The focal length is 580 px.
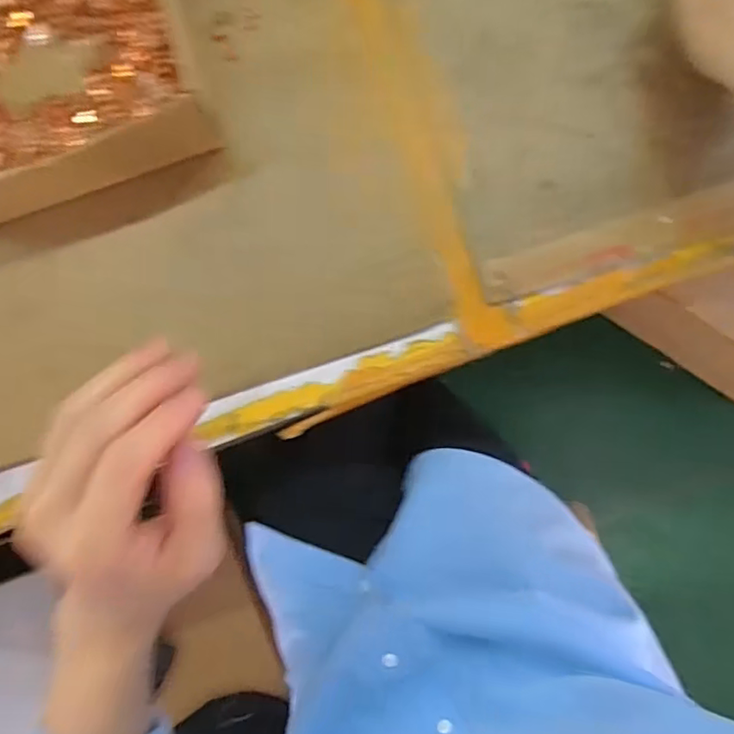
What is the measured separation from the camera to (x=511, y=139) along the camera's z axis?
0.435 meters

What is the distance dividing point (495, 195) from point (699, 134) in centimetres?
14.3

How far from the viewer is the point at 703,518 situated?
1.018m

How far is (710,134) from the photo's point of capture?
0.433 metres

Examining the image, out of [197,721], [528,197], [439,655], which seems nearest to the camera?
[439,655]

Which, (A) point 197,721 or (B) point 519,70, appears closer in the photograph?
(B) point 519,70

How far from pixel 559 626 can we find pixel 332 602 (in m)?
0.177

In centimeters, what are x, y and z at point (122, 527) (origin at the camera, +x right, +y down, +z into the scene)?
(-9.7, 6.5, 22.1)

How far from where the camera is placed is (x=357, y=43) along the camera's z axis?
447mm

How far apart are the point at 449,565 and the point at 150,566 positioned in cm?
27.1

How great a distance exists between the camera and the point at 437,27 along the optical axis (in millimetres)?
439

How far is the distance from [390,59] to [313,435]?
13.46 inches

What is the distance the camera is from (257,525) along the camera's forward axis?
0.510m

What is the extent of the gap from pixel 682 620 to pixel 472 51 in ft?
3.308

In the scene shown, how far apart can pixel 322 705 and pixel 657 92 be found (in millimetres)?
505

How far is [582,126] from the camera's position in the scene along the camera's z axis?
43.4cm

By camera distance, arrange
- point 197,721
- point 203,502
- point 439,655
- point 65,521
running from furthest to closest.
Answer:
point 197,721 > point 439,655 > point 203,502 > point 65,521

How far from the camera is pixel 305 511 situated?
0.600 metres

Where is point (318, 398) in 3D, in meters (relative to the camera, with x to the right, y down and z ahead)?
(-0.037, 0.027, 0.434)

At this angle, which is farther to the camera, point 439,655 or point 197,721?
point 197,721

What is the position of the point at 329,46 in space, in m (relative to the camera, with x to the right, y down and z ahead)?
(-0.028, -0.225, 0.450)

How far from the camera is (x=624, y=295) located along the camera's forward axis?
16.95 inches
